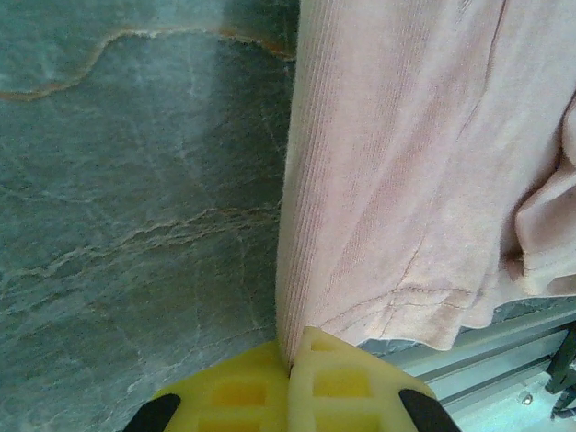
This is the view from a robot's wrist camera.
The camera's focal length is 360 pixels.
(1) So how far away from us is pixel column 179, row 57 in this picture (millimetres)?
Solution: 72
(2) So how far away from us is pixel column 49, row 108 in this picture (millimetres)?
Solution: 65
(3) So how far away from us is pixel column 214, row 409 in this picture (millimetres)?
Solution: 61
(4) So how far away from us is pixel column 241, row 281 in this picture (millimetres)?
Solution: 104
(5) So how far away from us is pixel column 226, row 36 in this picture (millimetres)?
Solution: 75
